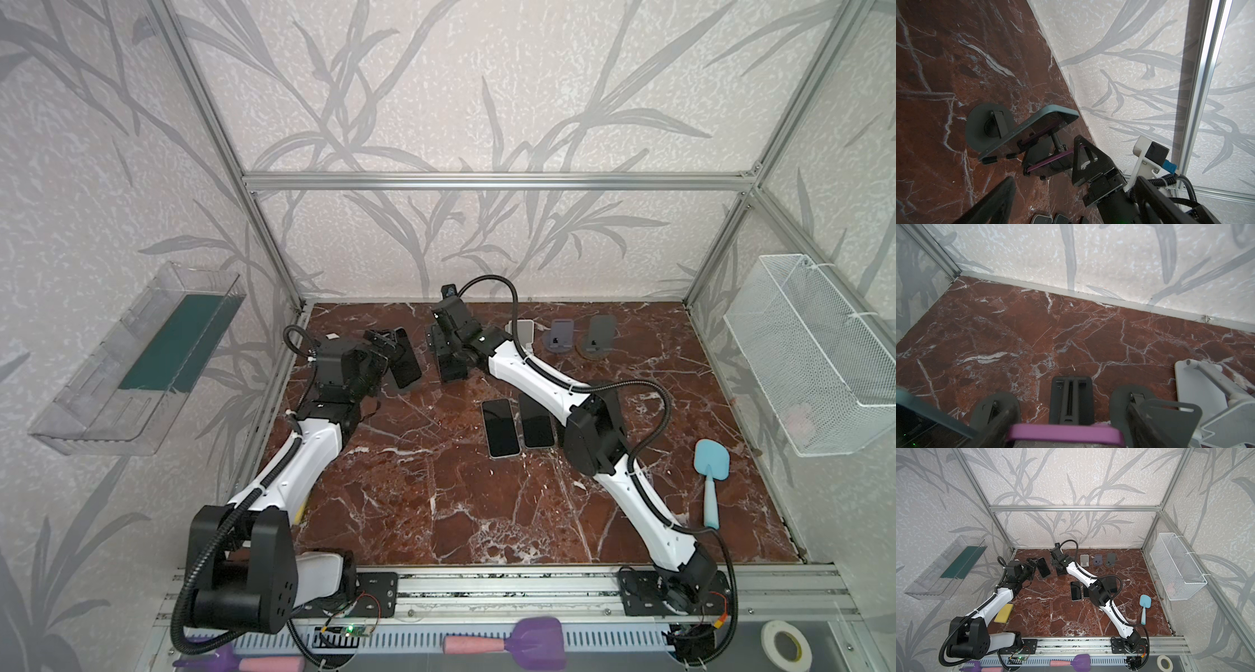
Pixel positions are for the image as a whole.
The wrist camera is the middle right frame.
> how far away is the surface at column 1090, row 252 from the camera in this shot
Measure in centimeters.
25.7
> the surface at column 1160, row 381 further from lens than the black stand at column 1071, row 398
yep
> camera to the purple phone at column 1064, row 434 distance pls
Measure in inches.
2.7
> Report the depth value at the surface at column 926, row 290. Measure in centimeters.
37.0
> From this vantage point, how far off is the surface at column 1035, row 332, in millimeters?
274
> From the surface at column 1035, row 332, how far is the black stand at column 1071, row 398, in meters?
0.155
